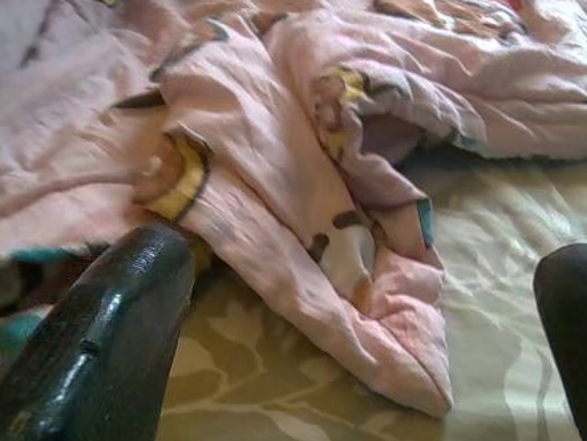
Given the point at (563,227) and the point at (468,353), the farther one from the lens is the point at (563,227).
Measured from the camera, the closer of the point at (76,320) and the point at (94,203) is the point at (76,320).
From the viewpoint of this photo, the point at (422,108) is 0.348 m away.
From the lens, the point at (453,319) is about 0.313 m away.
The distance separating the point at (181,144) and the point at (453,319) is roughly 0.187 m.
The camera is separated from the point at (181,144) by 0.302 m.
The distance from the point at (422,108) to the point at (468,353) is 0.159 m.
